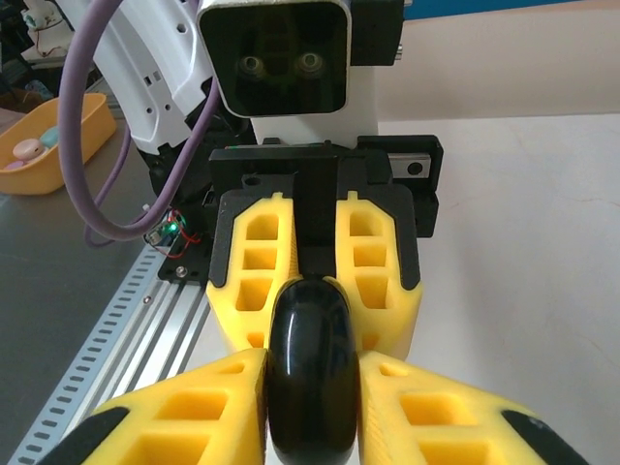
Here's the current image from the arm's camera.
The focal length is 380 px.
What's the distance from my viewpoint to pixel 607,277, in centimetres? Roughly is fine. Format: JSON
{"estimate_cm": 37}
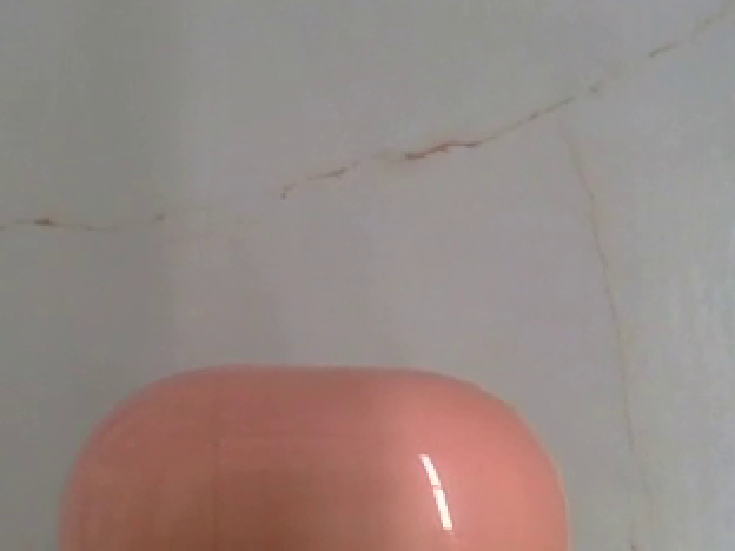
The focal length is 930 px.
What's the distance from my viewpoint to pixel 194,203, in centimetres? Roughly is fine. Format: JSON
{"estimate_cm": 17}
